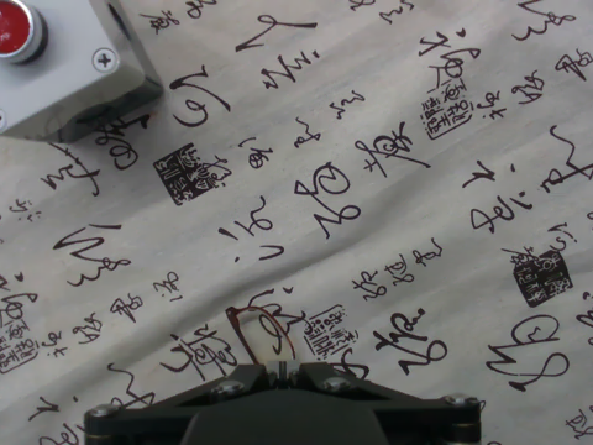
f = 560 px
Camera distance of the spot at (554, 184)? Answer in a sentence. Judging by eye, the spot at (554, 184) is 13.6 inches from the camera.
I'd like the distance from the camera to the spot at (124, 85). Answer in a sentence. From the viewpoint of this photo, the spot at (124, 85) is 11.3 inches away.
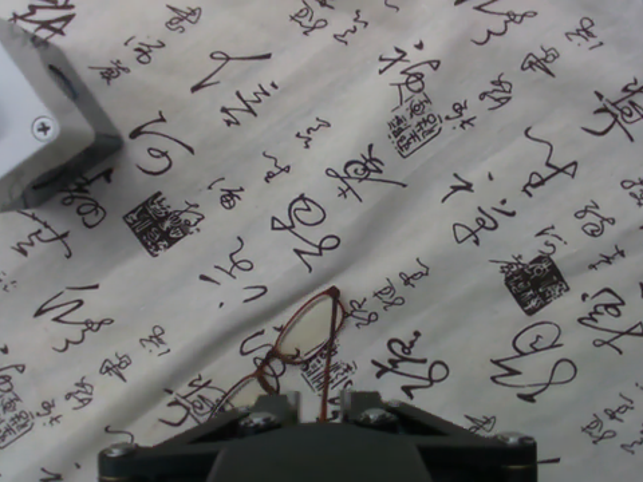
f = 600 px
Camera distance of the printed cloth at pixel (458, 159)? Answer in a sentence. Judging by eye, the printed cloth at pixel (458, 159) is 14.1 inches from the camera.
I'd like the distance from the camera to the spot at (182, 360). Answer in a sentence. From the viewpoint of this photo, the spot at (182, 360) is 14.7 inches away.
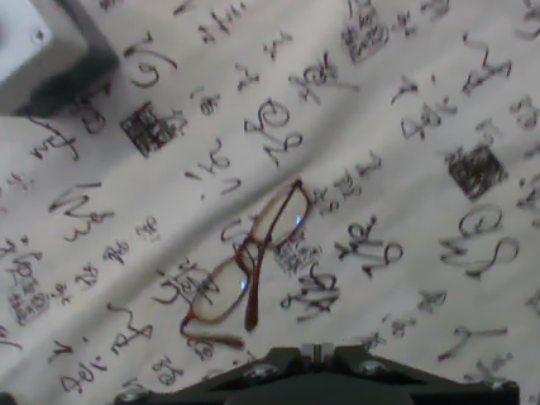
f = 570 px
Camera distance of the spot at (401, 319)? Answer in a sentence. Judging by eye, the spot at (401, 319) is 15.4 inches from the camera.
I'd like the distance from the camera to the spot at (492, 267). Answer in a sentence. From the viewpoint of this photo, the spot at (492, 267) is 14.8 inches away.
